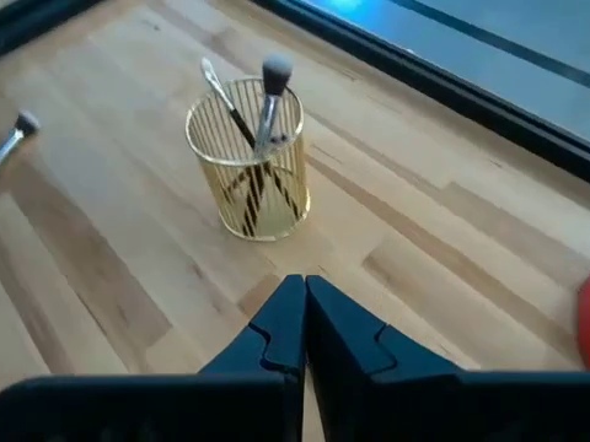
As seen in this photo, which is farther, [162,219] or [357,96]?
[357,96]

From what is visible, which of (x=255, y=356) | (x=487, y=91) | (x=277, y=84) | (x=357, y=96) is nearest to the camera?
(x=255, y=356)

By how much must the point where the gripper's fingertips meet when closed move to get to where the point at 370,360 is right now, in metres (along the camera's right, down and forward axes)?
(0.008, 0.003, -0.046)

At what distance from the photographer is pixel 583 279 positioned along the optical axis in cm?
29.8

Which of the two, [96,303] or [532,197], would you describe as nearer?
[96,303]

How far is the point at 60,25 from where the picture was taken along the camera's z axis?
1.676 feet

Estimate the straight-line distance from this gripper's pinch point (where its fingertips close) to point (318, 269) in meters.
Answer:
0.205

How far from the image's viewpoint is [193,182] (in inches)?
14.33

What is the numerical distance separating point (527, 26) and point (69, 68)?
201.2 centimetres

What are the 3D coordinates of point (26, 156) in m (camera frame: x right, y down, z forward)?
(-0.276, -0.066, 0.393)

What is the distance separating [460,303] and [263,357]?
0.264 meters

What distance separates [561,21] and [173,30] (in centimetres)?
200.2

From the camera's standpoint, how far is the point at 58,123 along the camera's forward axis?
41.5cm

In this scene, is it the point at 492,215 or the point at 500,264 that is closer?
the point at 500,264

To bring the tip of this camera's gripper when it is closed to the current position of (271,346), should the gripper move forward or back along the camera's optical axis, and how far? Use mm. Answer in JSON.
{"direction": "back", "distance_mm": 44}

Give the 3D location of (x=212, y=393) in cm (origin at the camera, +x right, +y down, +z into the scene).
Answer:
(-0.7, 1.5, 3.4)

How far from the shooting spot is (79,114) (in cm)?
42.0

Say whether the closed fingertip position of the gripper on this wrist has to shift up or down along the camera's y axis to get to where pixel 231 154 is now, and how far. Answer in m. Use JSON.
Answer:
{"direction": "up", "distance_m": 0.068}

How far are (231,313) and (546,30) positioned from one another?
210.9cm

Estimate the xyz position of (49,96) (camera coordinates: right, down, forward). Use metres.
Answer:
(-0.281, -0.143, 0.439)

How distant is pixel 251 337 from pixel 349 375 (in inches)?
0.70

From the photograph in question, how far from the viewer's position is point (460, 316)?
0.288 m

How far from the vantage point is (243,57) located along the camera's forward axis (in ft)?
1.481

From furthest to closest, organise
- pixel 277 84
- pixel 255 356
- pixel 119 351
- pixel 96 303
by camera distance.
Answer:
pixel 96 303, pixel 119 351, pixel 277 84, pixel 255 356

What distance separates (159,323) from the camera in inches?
11.66

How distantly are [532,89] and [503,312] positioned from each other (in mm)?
1664

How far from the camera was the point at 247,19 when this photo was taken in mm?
489
